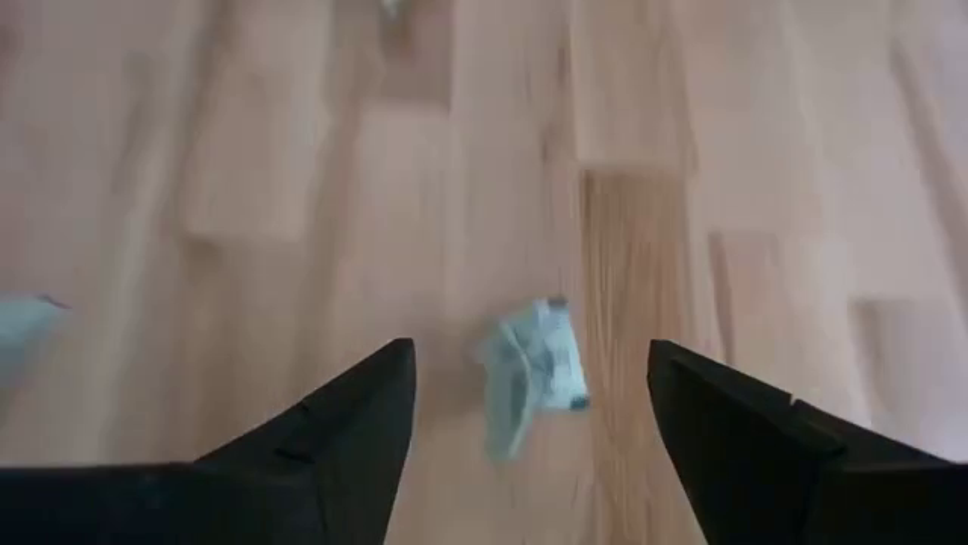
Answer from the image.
### How far are the gripper fingertips from the crumpled pale green-and-white sweetener packet? Give it in centimeters.
4.1 centimeters

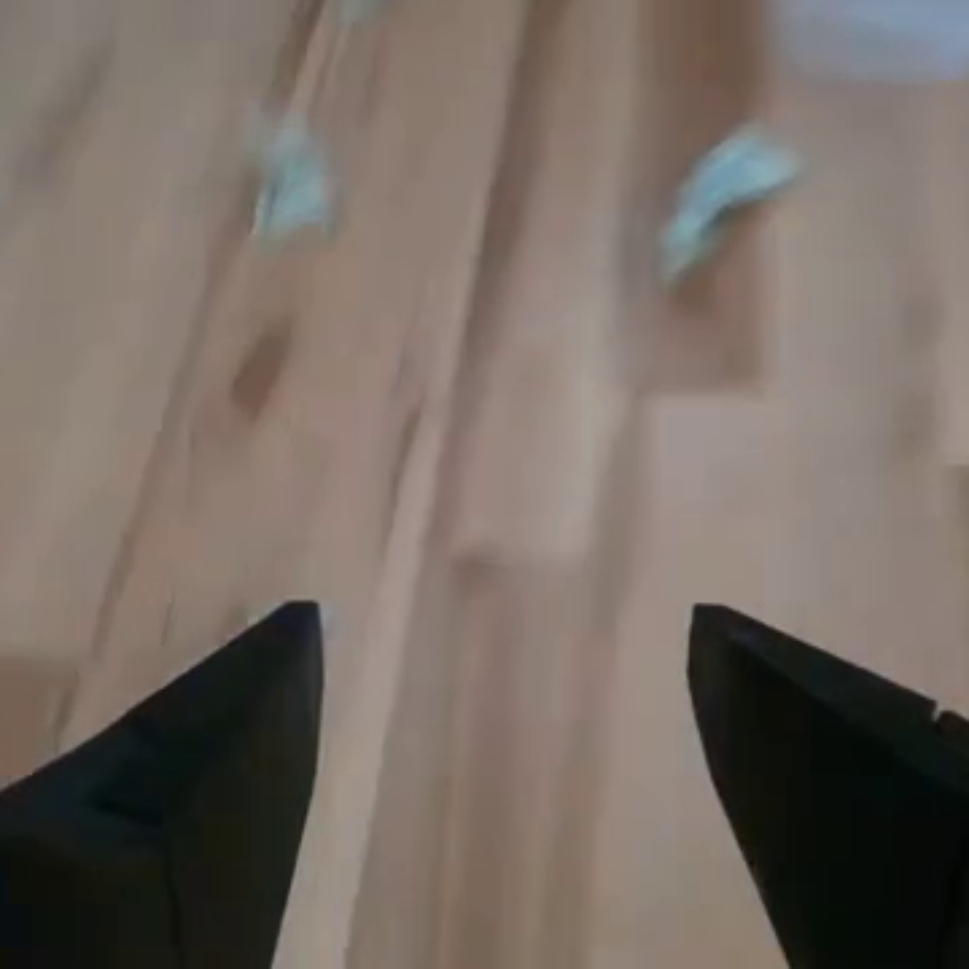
### How far are the gripper fingertips from the packet located at x=720, y=178? Give it in centimeters.
21.6 centimeters

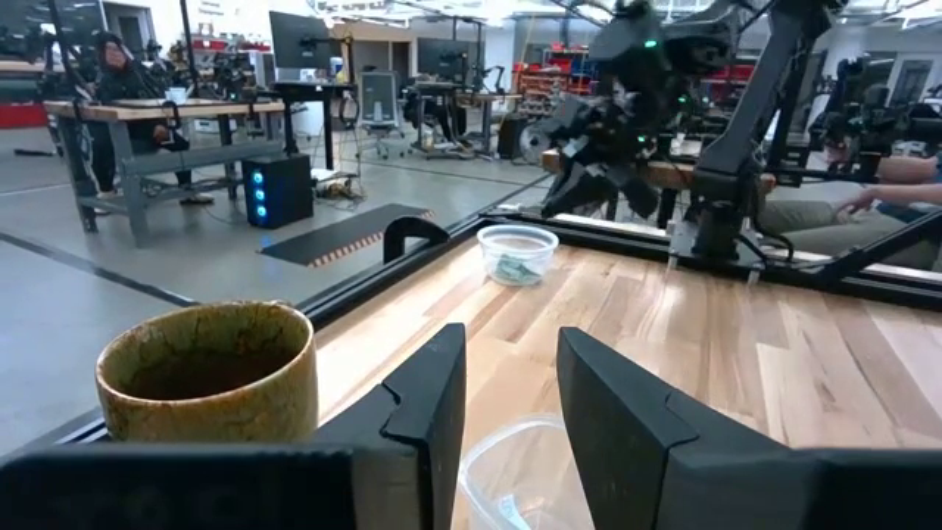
### How far are the gripper fingertips from the mid-table cup located at x=508, y=474? Give it in centimeters.
23.8 centimeters

